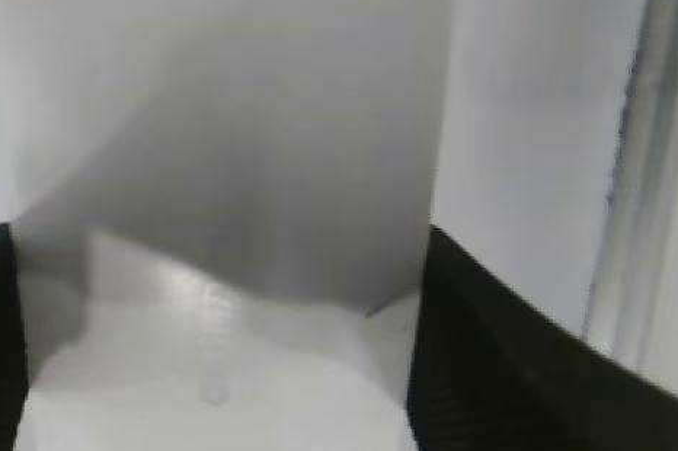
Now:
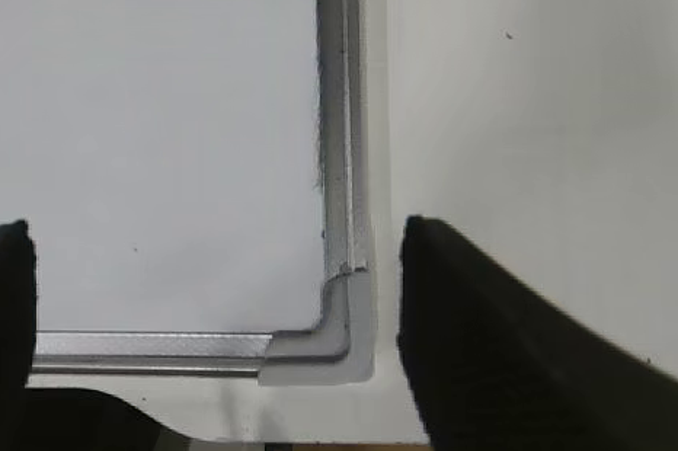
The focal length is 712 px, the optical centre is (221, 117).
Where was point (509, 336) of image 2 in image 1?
on the gripper
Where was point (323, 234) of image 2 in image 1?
out of view
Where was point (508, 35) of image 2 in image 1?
out of view
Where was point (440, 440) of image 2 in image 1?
on the gripper
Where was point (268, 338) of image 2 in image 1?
out of view
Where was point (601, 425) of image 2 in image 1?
on the gripper
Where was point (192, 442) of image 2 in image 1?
out of view
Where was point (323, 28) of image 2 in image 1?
out of view
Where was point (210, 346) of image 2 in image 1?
out of view
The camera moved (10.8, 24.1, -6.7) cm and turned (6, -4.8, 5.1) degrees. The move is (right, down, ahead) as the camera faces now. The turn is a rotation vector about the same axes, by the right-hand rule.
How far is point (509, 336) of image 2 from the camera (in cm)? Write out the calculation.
Same point in image 1: it moves with the camera, so can't triangulate
Depth ~ 8.2 cm
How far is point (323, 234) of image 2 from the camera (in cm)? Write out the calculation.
Same point in image 1: out of view, so can't triangulate
Depth ~ 30.2 cm
